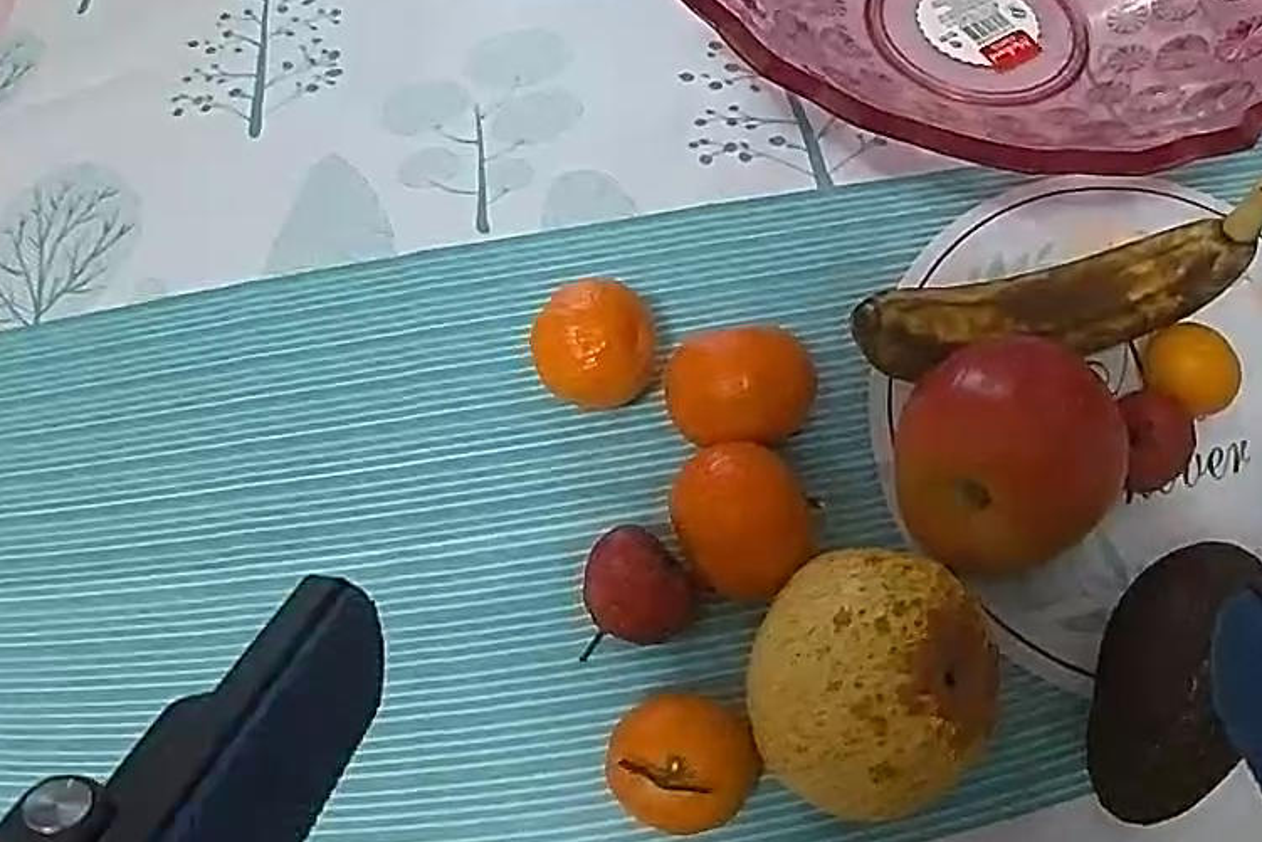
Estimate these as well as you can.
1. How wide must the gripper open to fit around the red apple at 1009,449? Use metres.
I'd say 0.067 m.
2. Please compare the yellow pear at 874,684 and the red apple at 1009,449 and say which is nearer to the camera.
Looks like the yellow pear.
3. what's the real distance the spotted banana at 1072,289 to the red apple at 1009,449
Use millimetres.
Estimated: 78 mm.
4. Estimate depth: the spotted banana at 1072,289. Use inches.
It's roughly 12.8 in from the lens.
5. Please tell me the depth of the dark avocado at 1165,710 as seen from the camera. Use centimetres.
Roughly 24.6 cm.
